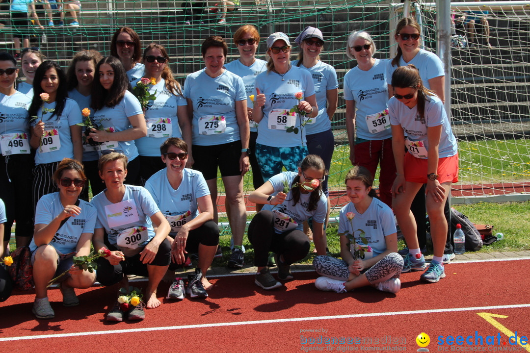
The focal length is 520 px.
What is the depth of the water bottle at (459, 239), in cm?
491.8
